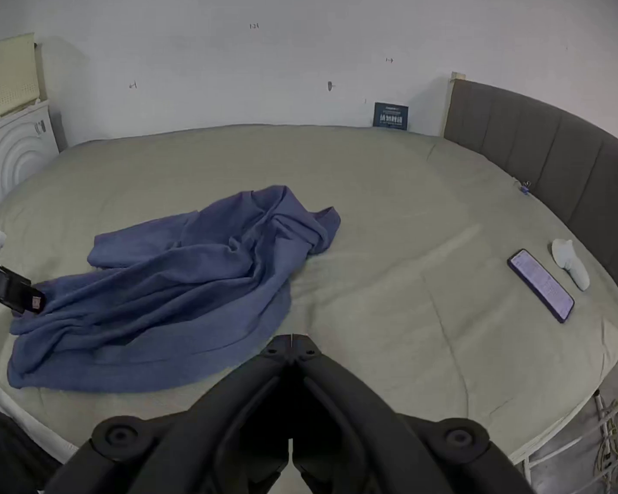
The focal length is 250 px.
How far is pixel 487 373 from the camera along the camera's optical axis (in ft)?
0.712

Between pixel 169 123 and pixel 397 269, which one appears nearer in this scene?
pixel 397 269

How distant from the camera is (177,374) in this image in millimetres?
203

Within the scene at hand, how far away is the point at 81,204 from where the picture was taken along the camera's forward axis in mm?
423

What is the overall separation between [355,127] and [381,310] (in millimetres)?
918

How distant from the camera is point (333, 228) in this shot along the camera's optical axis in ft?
1.271

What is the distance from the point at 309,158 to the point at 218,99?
658 millimetres

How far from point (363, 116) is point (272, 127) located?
44.0 centimetres

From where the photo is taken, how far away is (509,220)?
17.30 inches

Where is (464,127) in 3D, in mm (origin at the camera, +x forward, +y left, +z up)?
(829, -671, 489)

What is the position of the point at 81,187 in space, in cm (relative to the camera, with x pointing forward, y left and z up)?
(49.1, 65.8, 16.0)

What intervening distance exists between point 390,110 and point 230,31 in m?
0.824

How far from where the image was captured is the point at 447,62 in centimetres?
82.8

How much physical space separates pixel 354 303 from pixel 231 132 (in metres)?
0.868

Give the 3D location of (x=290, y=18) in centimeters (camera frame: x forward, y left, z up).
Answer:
(72.6, 6.2, 95.7)

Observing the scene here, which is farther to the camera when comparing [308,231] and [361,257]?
[361,257]

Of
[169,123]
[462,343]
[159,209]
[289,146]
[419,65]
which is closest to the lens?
[462,343]

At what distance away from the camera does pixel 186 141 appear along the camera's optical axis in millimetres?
791

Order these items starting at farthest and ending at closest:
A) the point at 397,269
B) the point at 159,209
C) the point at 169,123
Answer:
the point at 169,123
the point at 159,209
the point at 397,269

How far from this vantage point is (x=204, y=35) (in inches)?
28.89

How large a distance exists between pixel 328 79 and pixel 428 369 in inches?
43.89

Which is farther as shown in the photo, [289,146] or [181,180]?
[289,146]

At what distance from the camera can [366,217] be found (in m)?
0.433
